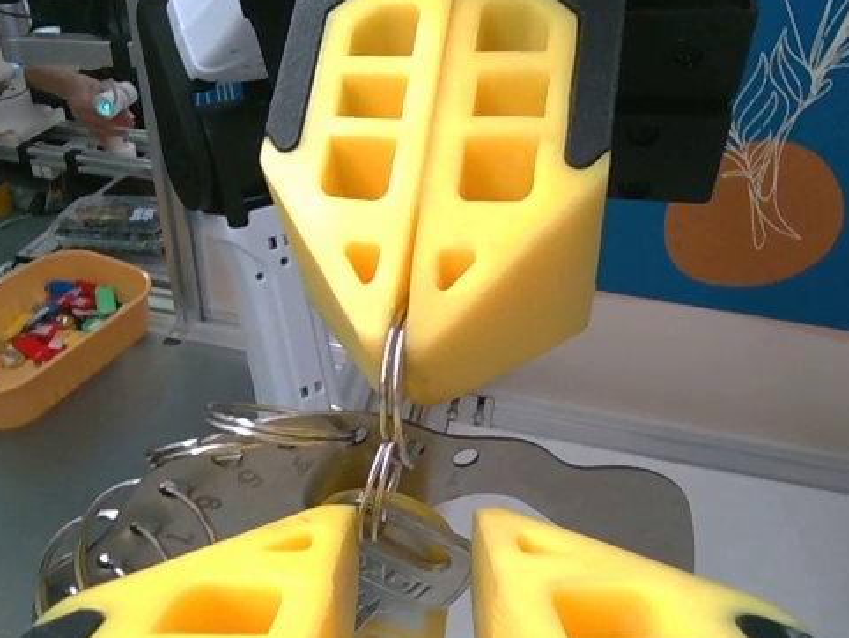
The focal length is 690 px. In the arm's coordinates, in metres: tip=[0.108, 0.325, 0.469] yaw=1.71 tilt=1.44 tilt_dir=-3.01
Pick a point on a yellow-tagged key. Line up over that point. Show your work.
Yellow-tagged key: pixel (420, 561)
Going straight down, the gripper lands at: (413, 561)
Offset right in the image ≈ 0.001 m
Offset up in the image ≈ 0.001 m
Image right, in the arm's axes = (cos(yaw), sin(yaw)) = (cos(1.71), sin(1.71)) = (-0.139, 0.990)
Image up, in the arm's axes = (-sin(yaw), cos(yaw)) = (-0.990, -0.139)
Move = offset right * image right + offset up * image up = 0.001 * (-0.139, 0.990) + 0.001 * (-0.990, -0.139) = (-0.001, 0.001) m
Target = tip + move = (0.108, 0.325) + (-0.001, 0.001) = (0.107, 0.326) m
Distance to move = sqrt((-0.001)^2 + 0.001^2) = 0.001 m
Lined up before the move (within 0.02 m)? 0.001 < 0.02, so yes
